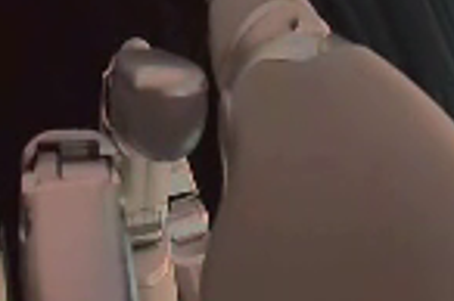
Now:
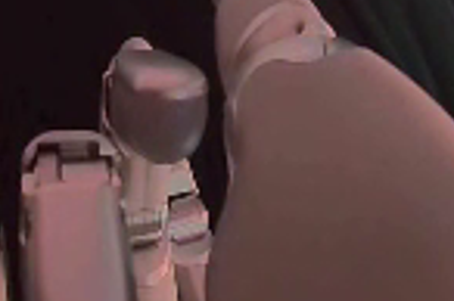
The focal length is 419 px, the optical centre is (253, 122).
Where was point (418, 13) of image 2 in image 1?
out of view
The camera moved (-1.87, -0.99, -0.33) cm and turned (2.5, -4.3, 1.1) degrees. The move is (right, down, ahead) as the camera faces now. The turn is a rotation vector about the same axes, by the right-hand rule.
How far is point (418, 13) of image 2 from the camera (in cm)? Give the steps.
In image 1: out of view, so can't triangulate
Depth by eye ≈ 141.9 cm
